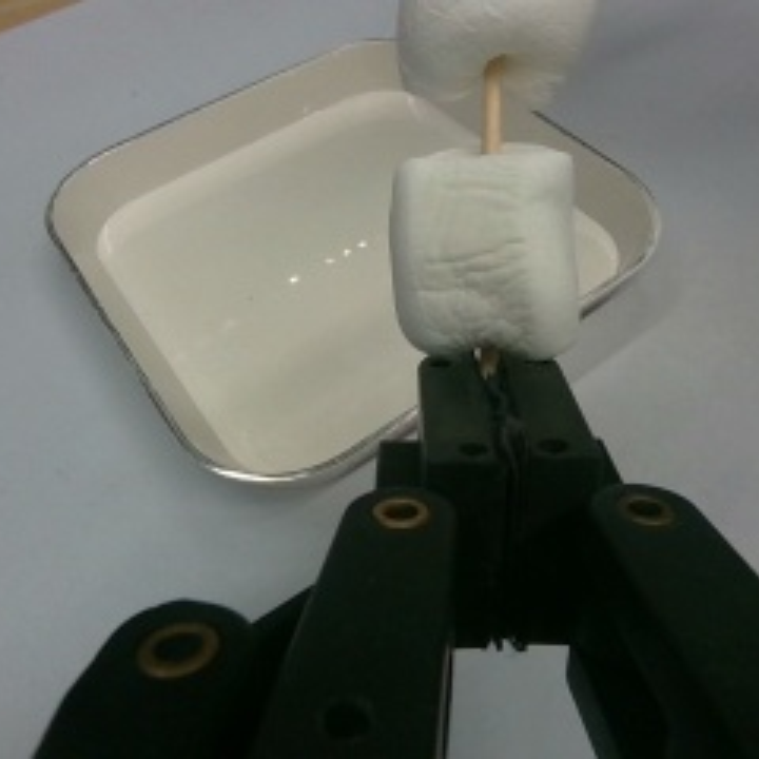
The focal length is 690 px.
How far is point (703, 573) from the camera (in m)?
0.064
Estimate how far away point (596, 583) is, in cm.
7.2
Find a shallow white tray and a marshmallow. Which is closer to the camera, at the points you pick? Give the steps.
Shallow white tray: at (219, 222), depth ≈ 23.4 cm
Marshmallow: at (485, 207), depth ≈ 9.8 cm
Depths: 9.8 < 23.4
Answer: marshmallow
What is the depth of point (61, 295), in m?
0.222
